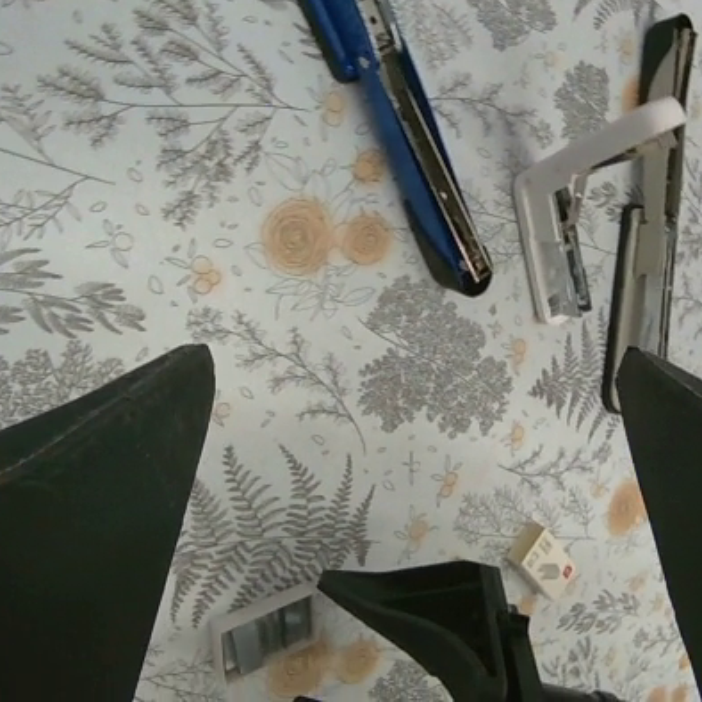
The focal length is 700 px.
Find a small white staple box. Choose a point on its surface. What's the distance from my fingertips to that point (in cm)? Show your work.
Where the fingertips would meet: pixel (416, 365), depth ≈ 14.9 cm
Small white staple box: pixel (537, 551), depth ≈ 47.7 cm
Forward = object depth − fingertip depth = 47.7 − 14.9 = 32.8 cm
Right of the fingertips ≈ 8.0 cm
Down from the fingertips ≈ 16.7 cm
Straight-line distance = √(forward² + right² + down²) = √(32.8² + 8.0² + 16.7²) = 37.7 cm
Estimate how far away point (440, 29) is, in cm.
39.2
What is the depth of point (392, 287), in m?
0.394
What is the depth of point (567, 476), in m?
0.509
